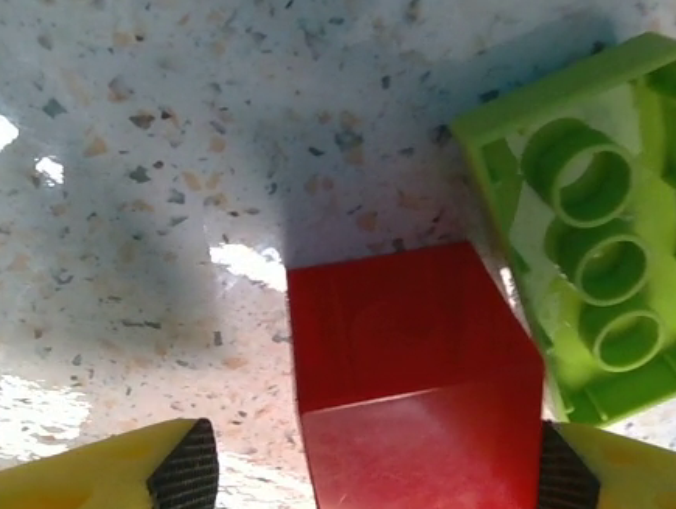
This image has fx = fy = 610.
[request] If I drew a straight line from the green lego at pixel (x=606, y=231) to the surface at (x=212, y=279), how long would it be in millimeters? Just the number.
[reply] 62
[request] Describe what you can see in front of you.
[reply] A red block sits between my two yellow fingertips with dark ridged pads, beside a green toy brick on a shiny speckled surface.
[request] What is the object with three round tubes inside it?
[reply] A green toy building brick
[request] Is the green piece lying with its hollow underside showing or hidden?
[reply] Its hollow underside is showing.
